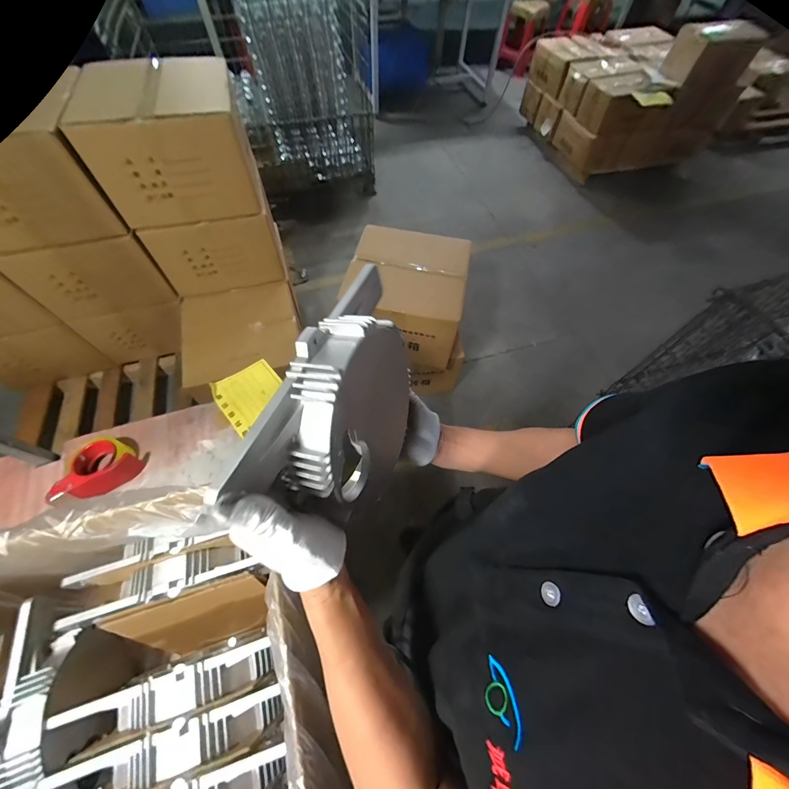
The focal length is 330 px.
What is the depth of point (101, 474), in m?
0.637
